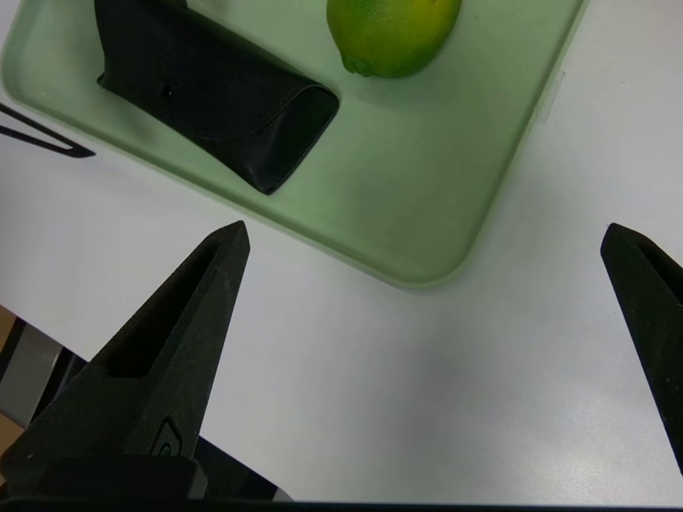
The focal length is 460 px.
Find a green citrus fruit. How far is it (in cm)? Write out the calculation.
Pixel: (390, 33)
Endpoints: (334, 38), (446, 38)
Span in pixels = 446 - 334 = 112 px
Real span ≈ 5.7 cm
Depth = focal length × real span / span in pixels = 460 × 5.7 / 112 = 23.4 cm
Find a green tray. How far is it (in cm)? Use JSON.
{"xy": [388, 194], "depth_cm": 26.7}
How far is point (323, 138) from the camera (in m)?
0.28
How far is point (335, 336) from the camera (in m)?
0.27
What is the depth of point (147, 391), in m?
0.07
